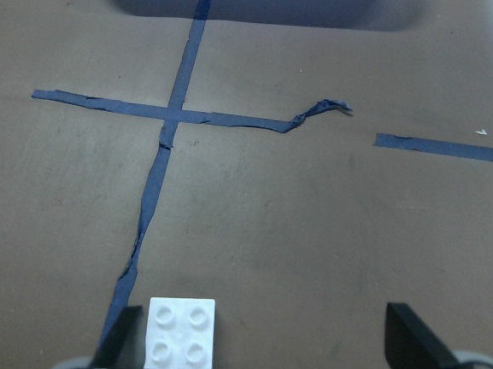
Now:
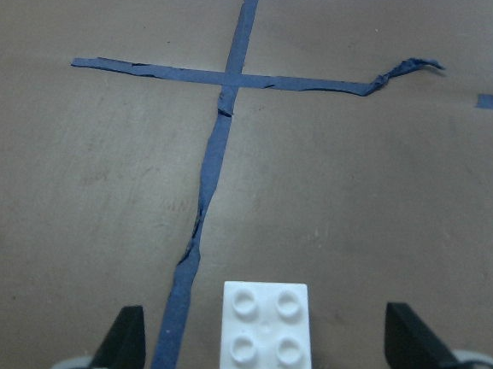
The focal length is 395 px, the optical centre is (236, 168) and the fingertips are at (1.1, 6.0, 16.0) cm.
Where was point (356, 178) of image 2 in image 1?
[269, 207]
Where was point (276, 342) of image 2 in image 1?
[186, 345]
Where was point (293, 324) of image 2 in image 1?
[201, 331]
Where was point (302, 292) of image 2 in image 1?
[209, 306]
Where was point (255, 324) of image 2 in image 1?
[172, 331]
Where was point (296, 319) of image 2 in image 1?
[204, 327]
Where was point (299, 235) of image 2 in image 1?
[218, 255]
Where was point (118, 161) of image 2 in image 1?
[71, 189]
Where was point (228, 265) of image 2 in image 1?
[159, 280]
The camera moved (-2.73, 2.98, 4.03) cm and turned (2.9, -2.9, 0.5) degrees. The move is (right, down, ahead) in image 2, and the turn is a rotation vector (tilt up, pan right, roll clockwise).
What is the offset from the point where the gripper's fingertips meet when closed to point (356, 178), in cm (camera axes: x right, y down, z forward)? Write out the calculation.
Same point in image 1: (269, 207)
Lens distortion: small
Corrected for the turn = (269, 207) rotated by (-2.9, 2.9, -0.5) degrees = (290, 227)
Parallax in x = 290 - 356 = -66 px
Pixels from centre = 290 - 236 = 54 px
Depth = (focal length * move right - pixels from centre * move ahead) / parallax = (395 * (-2.73) - 54 * 4.03) / (-66) = (-1078.35 - 217.62) / (-66) = -1295.97 / (-66) = 19.6 cm
Right of the camera = (x - centre x) * depth / focal length = (356 - 236) * 19.6 / 395 = 6.0 cm
Down from the camera = (y - centre y) * depth / focal length = (178 - 168) * 19.6 / 395 = 0.5 cm
From the fingertips = (right, down, depth) - fingertips = (6.0, 0.5, 19.6) - (1.1, 6.0, 16.0) = (4.9, -5.5, 3.6) cm
If I closed now, would that point be between the fingertips? no
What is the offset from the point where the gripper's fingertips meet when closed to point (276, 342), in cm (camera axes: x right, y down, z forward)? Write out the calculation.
Same point in image 1: (186, 345)
Lens distortion: small
Corrected for the turn = (186, 345) rotated by (-2.9, 2.9, -0.5) degrees = (207, 369)
Parallax in x = 207 - 276 = -69 px
Pixels from centre = 207 - 236 = -29 px
Depth = (focal length * move right - pixels from centre * move ahead) / parallax = (395 * (-2.73) - (-29) * 4.03) / (-69) = (-1078.35 - (-116.87)) / (-69) = -961.48 / (-69) = 13.9 cm
Right of the camera = (x - centre x) * depth / focal length = (276 - 236) * 13.9 / 395 = 1.4 cm
Down from the camera = (y - centre y) * depth / focal length = (342 - 168) * 13.9 / 395 = 6.1 cm
From the fingertips = (right, down, depth) - fingertips = (1.4, 6.1, 13.9) - (1.1, 6.0, 16.0) = (0.3, 0.1, -2.1) cm
If I closed now, would that point be between the fingertips? yes
